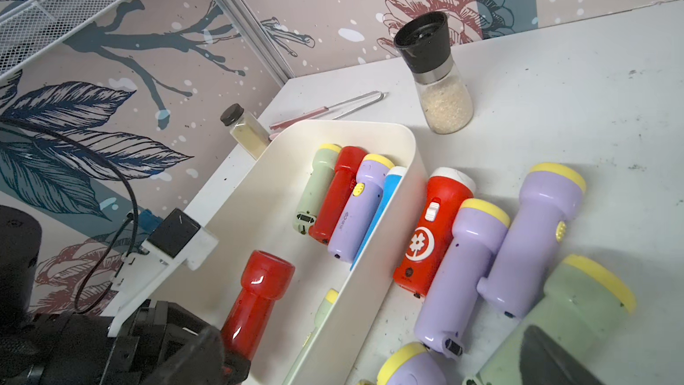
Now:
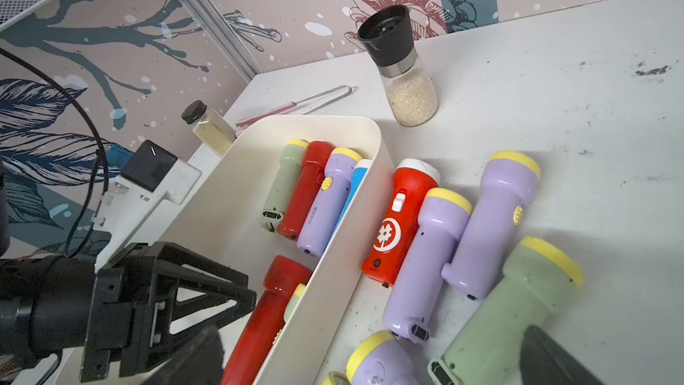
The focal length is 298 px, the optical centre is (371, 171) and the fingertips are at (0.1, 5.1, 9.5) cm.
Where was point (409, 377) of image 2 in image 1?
out of view
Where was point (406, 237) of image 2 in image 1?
[440, 247]
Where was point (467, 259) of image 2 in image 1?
[504, 274]
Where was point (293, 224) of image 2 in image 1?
[325, 228]
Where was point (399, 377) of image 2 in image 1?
out of view
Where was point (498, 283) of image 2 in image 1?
[539, 302]
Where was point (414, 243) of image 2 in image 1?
[448, 254]
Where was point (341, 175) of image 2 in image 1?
[372, 182]
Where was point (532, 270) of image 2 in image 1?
[578, 291]
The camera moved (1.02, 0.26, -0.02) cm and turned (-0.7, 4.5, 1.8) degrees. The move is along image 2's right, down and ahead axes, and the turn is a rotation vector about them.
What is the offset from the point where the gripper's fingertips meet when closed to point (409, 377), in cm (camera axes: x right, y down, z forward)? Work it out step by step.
In image 1: out of view, so can't triangulate
Depth ≈ 20.8 cm
Right of the camera ≈ 2.6 cm
Down from the camera ≈ 13.4 cm
From the fingertips = (right, down, depth) - fingertips = (2.6, 13.4, 20.8) - (0.1, 5.1, 9.5) = (2.5, 8.3, 11.3) cm
Would the fingertips close on that exact spot? no
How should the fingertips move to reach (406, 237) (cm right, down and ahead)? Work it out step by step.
In image 1: (440, 247)
Lens distortion: small, but non-square pixels can throw off triangulation
Depth ≈ 27.8 cm
Right of the camera ≈ 3.3 cm
Down from the camera ≈ 5.7 cm
From the fingertips = (right, down, depth) - fingertips = (3.3, 5.7, 27.8) - (0.1, 5.1, 9.5) = (3.2, 0.6, 18.3) cm
Would the fingertips close on that exact spot? no
